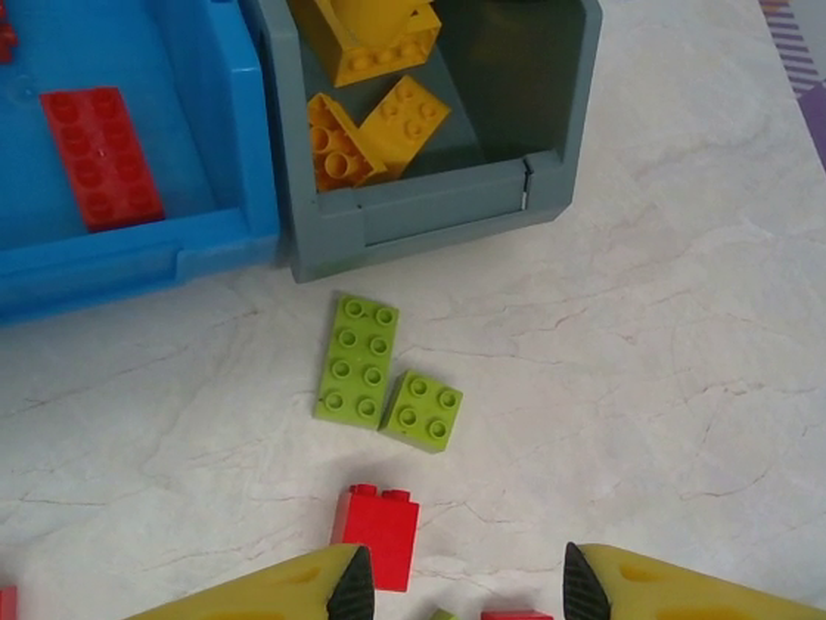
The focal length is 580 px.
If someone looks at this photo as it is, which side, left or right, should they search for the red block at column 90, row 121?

left

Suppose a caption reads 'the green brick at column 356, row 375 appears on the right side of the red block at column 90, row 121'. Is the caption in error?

no

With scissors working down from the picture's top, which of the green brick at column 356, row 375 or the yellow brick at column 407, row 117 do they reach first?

the yellow brick

